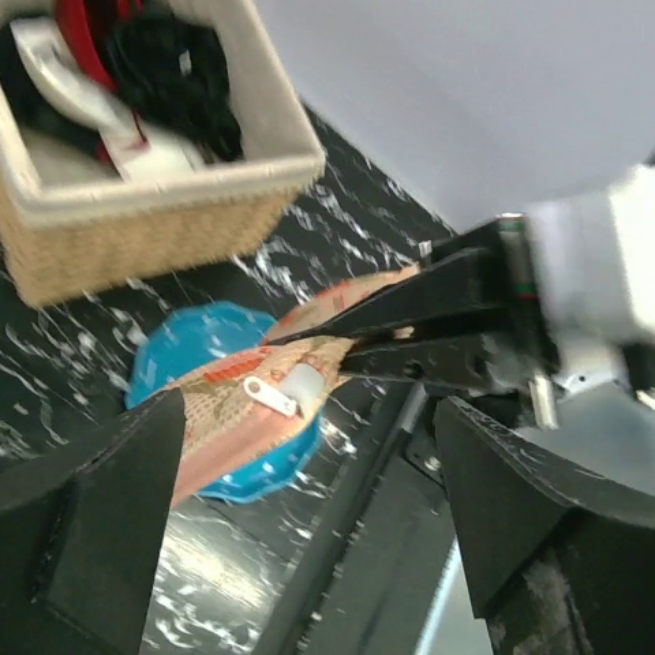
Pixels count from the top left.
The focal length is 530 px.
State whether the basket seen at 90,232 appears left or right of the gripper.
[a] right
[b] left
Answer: b
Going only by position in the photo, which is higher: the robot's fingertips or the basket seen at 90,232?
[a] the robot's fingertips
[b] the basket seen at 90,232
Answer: b
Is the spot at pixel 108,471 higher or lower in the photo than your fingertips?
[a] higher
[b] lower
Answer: b
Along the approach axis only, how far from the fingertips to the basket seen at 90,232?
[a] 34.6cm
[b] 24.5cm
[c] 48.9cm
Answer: b
